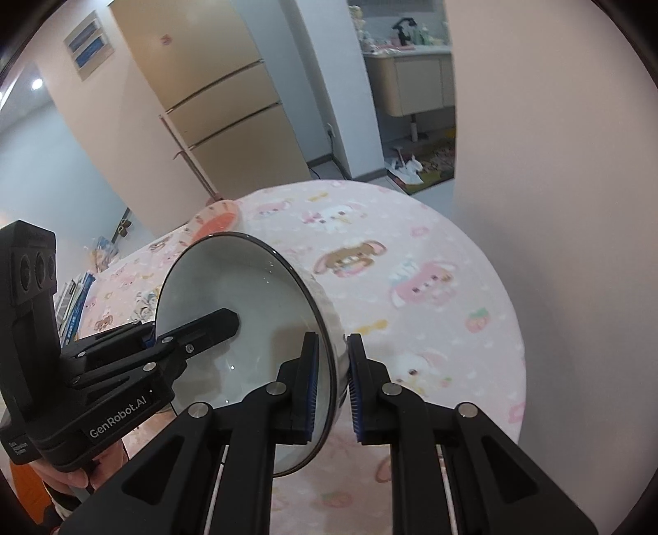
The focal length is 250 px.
Camera distance of the point at <201, 277>? (Unit: centimetres) Format: JSON
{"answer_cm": 13.0}

Work out how far the point at <147, 354> is from the camera's viewpoint. (Unit: centimetres) Format: JSON
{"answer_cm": 9.6}

how far is the point at <341, 82> from the point at <201, 277> in real life
(Unit: centimetres) Format: JSON
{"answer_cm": 135.7}

Relative to the camera, is the point at <371, 173> nearer than the point at <341, 82>? Format: JSON
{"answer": false}

